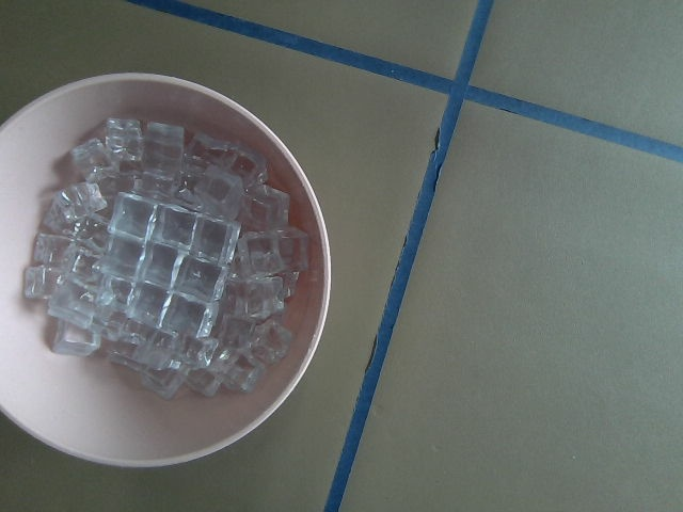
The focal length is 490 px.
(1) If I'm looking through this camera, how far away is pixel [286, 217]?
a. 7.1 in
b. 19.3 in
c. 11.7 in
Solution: c. 11.7 in
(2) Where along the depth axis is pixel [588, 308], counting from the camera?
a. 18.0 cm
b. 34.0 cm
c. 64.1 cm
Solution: b. 34.0 cm
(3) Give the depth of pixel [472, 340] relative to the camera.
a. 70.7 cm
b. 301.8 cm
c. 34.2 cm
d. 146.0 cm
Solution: c. 34.2 cm
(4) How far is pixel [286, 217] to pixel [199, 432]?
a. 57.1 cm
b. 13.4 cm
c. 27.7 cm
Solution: b. 13.4 cm
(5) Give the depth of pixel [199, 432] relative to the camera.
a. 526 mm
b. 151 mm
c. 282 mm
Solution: c. 282 mm
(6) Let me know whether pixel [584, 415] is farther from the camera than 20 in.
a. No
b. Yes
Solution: a. No
